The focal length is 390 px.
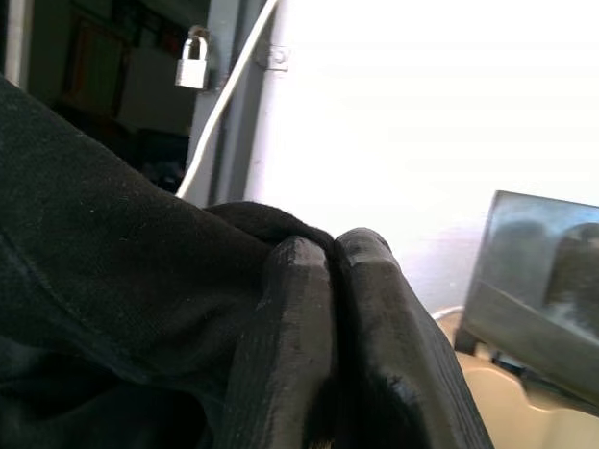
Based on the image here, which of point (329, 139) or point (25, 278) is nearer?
point (25, 278)

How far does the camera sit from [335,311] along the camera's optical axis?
0.07 metres

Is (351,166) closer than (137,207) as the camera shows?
No

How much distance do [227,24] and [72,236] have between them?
23.58 inches

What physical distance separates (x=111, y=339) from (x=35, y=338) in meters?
0.02

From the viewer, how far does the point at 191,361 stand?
0.09 m

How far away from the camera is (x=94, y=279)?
0.08 m

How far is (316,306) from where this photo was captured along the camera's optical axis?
0.210 ft

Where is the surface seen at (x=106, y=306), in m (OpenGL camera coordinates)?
(-0.041, -0.018, -0.083)

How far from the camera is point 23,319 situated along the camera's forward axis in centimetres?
8.6

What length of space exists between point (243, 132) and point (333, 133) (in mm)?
147

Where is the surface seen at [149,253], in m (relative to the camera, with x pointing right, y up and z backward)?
(-0.034, -0.006, -0.087)

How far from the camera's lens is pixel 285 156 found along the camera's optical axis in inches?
24.98

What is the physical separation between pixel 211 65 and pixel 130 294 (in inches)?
23.48

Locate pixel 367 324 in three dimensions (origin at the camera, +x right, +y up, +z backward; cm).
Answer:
(1.1, -1.6, -6.2)

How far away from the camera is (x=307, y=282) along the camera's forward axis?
69 mm

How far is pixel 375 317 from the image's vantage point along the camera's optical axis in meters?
0.06

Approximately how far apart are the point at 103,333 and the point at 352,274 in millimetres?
54

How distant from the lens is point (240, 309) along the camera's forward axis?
0.10m

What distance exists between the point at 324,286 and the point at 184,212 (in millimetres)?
40

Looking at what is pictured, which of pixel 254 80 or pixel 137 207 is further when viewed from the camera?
pixel 254 80
